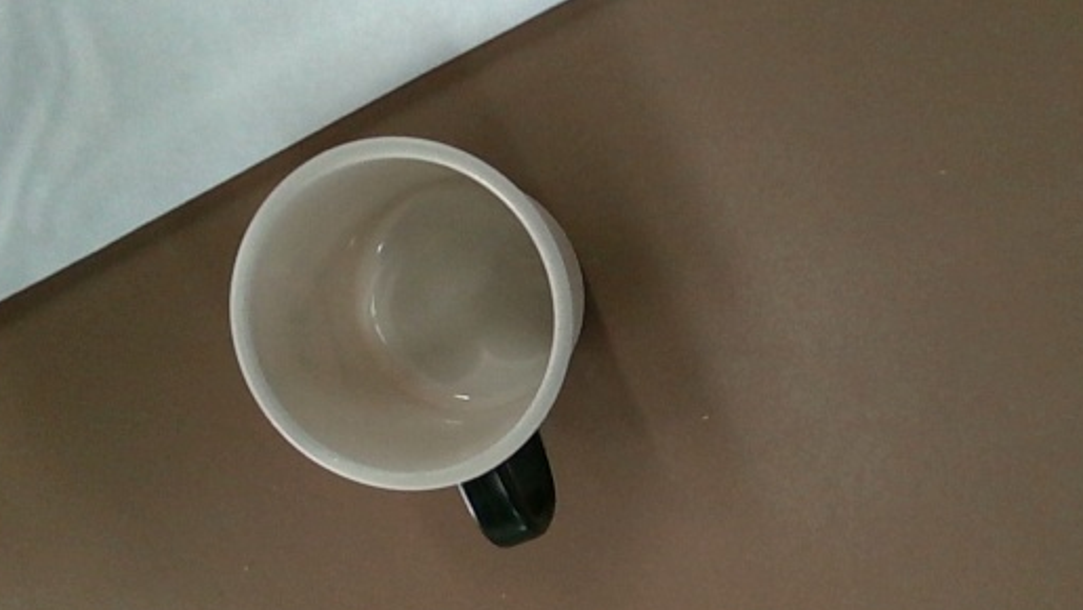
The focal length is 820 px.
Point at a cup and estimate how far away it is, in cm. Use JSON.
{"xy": [409, 293], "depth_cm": 30.4}
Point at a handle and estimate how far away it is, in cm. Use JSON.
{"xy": [512, 499], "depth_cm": 24.4}
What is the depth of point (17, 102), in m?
0.30
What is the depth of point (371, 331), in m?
0.30
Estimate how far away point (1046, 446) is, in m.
0.29
